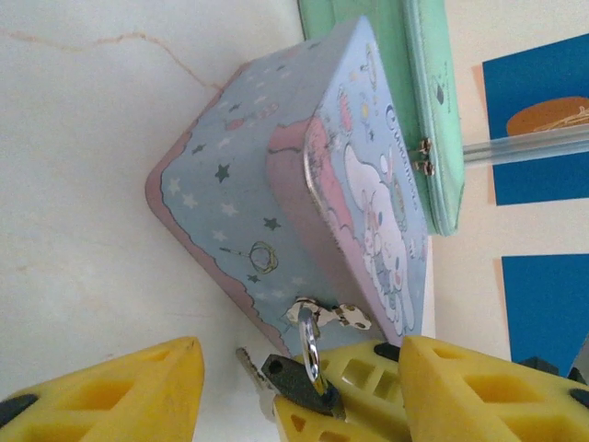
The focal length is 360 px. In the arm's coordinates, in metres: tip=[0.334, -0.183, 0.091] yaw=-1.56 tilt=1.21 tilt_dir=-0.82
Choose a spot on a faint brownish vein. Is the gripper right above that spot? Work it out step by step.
Faint brownish vein: at (109, 40)
Where the gripper would land: (110, 343)
Offset right in the picture ≈ -0.017 m
Offset up in the picture ≈ 0.113 m
Picture right, in the arm's axes = (cos(yaw), sin(yaw)) = (cos(-1.56), sin(-1.56)) = (0.011, -1.000)
Picture up, in the arm's axes = (-sin(yaw), cos(yaw)) = (1.000, 0.011)
Move = offset right · picture right + offset up · picture up = -0.017 · (0.011, -1.000) + 0.113 · (1.000, 0.011) = (0.113, 0.018) m
Target = tip + move = (0.334, -0.183) + (0.113, 0.018) = (0.447, -0.165) m
Distance to move = √(0.113² + 0.018²) = 0.114 m
Lined up (within 0.02 m)? 0.114 ≥ 0.02, so no
